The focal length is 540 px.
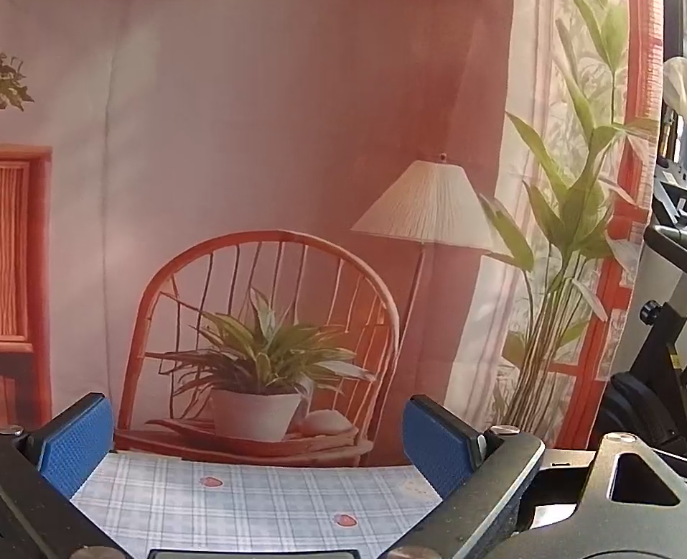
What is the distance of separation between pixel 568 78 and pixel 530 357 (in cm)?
48.5

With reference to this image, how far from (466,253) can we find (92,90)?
1.956 feet

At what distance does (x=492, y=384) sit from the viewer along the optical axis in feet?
3.03

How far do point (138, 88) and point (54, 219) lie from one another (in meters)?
0.21

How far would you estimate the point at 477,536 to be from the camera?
0.07 m

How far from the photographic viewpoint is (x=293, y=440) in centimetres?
83.7

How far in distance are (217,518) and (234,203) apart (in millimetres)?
408

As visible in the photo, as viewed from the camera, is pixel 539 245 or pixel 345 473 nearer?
pixel 345 473

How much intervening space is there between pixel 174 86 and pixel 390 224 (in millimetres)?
359

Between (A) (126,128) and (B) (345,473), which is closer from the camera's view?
(A) (126,128)

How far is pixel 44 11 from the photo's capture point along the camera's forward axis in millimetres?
567

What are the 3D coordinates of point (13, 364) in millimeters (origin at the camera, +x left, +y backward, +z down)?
(478, -676, 129)

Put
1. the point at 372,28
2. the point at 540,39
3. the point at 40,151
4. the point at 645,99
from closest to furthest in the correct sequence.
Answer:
the point at 40,151, the point at 372,28, the point at 540,39, the point at 645,99

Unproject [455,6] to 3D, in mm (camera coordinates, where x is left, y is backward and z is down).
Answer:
(-180, -716, -400)

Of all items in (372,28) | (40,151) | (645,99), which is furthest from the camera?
(645,99)

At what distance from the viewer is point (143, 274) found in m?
0.70

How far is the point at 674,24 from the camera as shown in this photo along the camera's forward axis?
126.6 cm

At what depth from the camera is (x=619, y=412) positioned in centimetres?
106.0

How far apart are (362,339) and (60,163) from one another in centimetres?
50.8

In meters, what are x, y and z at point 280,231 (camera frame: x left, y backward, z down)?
(0.087, -0.737, -0.067)

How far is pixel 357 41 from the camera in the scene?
2.274 feet

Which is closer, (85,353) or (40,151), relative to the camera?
(40,151)

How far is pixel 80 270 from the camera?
0.67 meters
